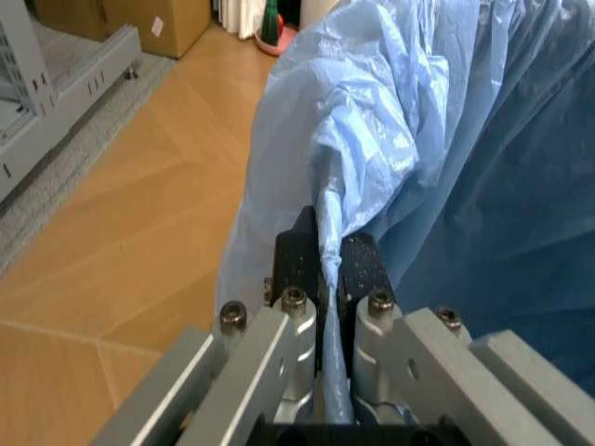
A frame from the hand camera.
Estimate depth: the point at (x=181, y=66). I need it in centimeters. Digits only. 109.0
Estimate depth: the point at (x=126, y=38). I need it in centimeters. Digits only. 93.9
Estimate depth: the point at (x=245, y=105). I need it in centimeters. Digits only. 98.3
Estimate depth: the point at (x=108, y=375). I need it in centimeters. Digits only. 46.2
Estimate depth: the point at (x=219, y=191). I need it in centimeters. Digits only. 73.1
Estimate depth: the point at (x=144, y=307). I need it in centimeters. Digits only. 53.5
